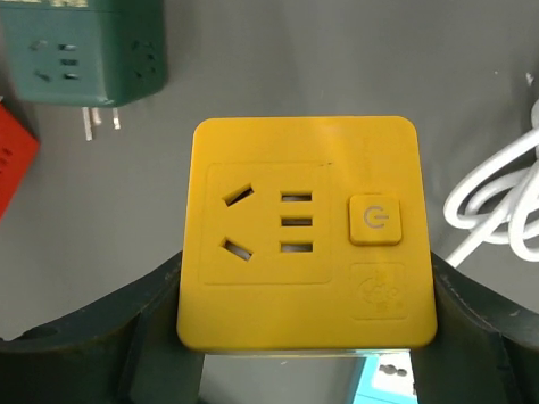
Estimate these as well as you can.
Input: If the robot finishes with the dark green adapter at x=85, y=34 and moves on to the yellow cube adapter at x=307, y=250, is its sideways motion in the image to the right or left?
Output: Right
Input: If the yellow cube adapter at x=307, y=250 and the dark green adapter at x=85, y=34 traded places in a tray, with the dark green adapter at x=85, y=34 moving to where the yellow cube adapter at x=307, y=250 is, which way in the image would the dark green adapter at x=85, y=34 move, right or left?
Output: Right
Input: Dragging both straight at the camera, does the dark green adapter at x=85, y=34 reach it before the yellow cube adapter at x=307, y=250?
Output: No
